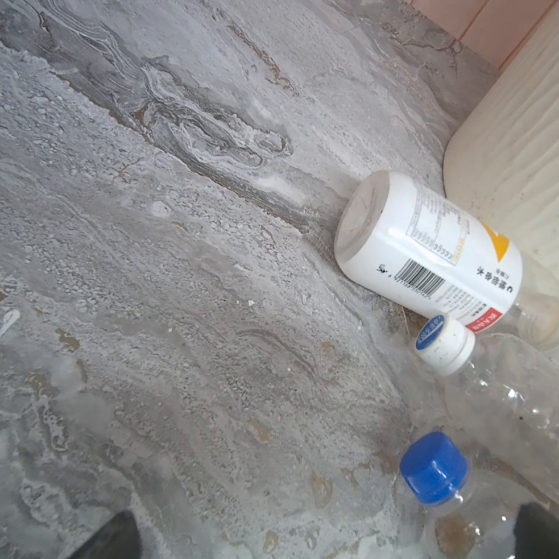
Is the blue-capped bottle at pixel (472,502) left or right of the robot hand?
right
